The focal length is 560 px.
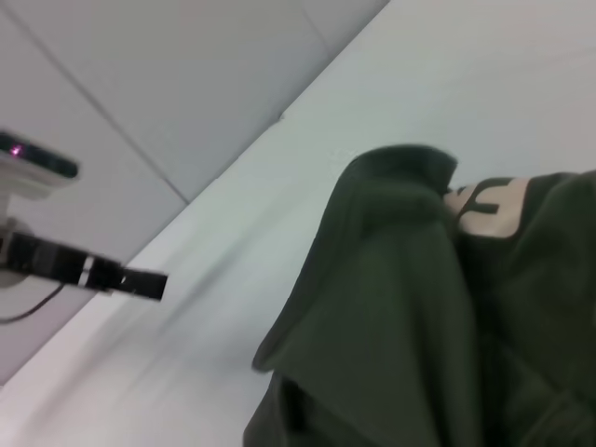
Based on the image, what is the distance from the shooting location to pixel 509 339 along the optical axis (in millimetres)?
287

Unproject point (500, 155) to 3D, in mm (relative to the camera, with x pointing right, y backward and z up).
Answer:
(155, -447, 56)

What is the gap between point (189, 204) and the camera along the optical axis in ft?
2.919

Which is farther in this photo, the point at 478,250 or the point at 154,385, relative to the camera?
the point at 154,385

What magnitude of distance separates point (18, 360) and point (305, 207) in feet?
1.563

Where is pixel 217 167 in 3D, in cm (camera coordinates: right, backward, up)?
(-14.0, -92.0, 9.6)

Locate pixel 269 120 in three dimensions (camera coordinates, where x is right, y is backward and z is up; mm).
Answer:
(-58, -967, 181)

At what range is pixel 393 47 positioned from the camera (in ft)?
2.783

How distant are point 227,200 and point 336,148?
0.624 ft

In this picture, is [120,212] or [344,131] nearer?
[344,131]

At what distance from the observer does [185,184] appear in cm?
89.4

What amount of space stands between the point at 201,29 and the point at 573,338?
777 millimetres

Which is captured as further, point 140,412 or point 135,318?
point 135,318

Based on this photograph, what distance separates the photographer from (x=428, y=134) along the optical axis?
21.80 inches

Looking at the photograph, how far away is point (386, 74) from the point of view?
77.5 centimetres

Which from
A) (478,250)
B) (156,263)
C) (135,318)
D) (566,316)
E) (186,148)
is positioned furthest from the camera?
(186,148)

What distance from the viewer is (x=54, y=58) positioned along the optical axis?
0.783 meters

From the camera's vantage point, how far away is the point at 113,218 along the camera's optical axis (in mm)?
840

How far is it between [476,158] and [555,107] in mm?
70

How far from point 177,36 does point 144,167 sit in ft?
0.679

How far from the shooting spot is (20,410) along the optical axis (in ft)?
2.172

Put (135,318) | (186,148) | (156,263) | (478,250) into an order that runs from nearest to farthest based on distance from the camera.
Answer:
(478,250), (135,318), (156,263), (186,148)

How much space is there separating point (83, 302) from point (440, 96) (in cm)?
56.8
